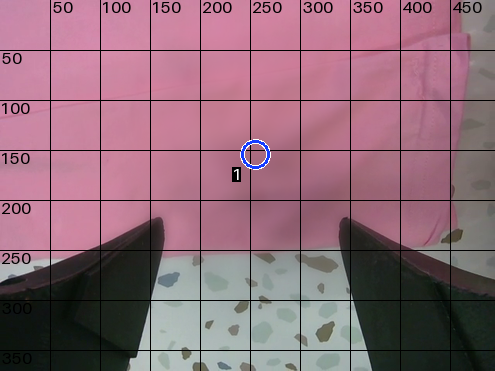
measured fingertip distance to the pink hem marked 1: 7 centimetres.
